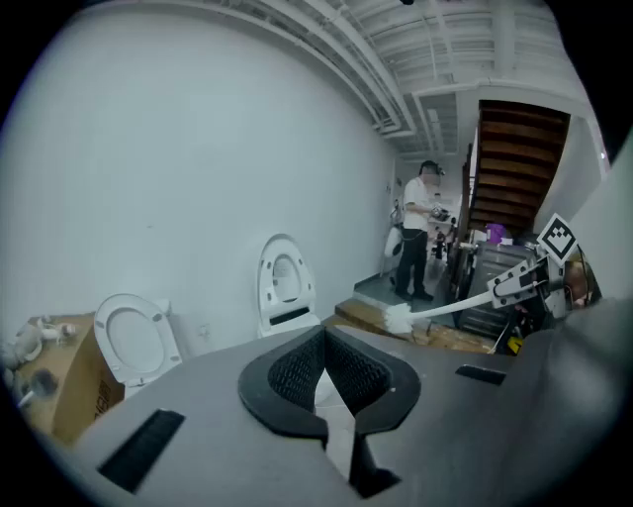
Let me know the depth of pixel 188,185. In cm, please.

56.3 centimeters.

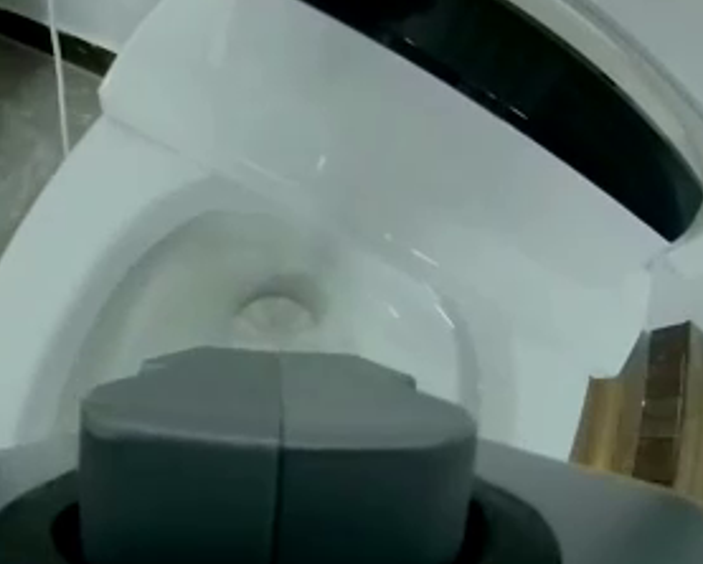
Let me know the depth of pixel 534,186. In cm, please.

20.0 centimeters.

